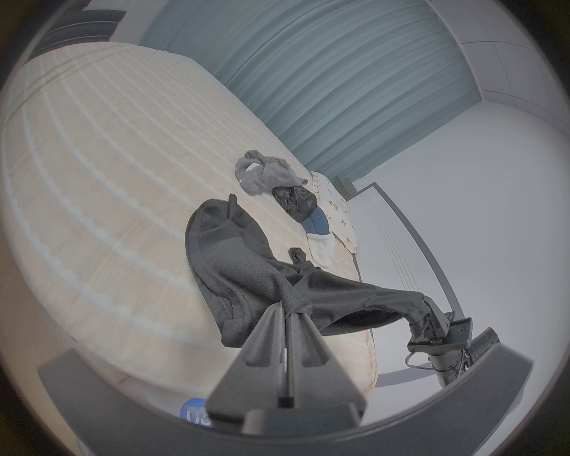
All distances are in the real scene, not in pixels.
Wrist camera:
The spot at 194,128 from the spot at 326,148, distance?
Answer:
The distance is about 140.8 cm.
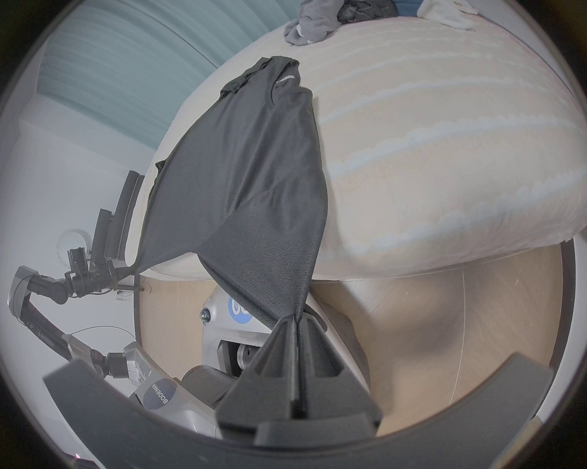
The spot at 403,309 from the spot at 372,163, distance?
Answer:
The distance is about 49.3 cm.
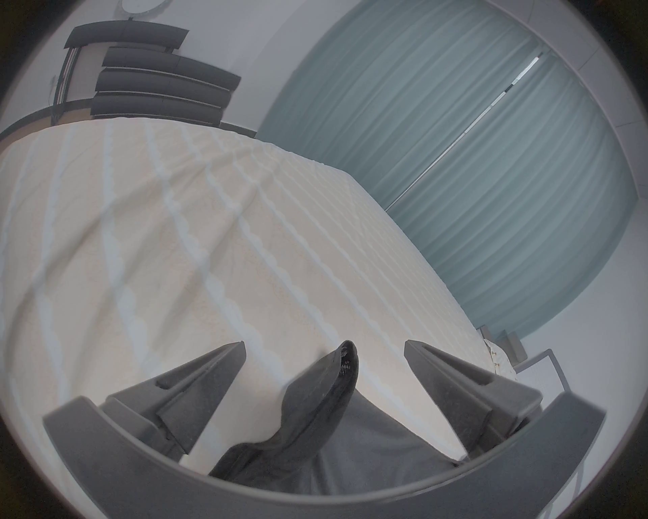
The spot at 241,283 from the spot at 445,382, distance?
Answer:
The distance is about 17.1 cm.
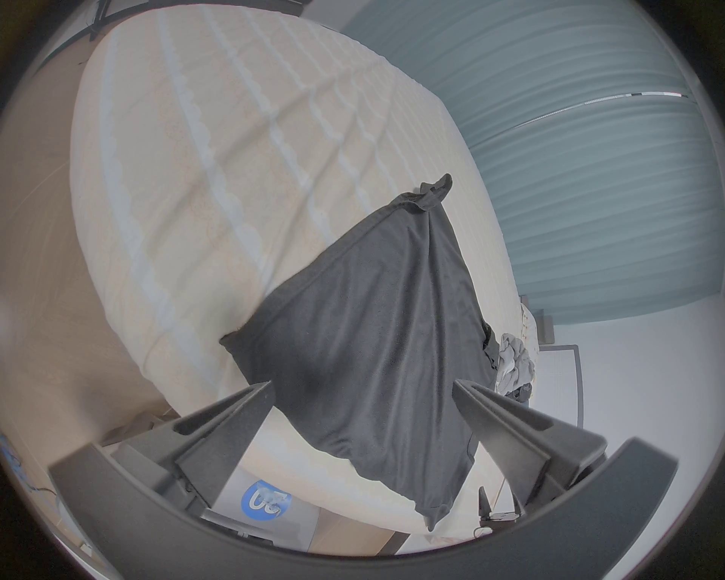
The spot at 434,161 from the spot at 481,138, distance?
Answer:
The distance is about 118.4 cm.
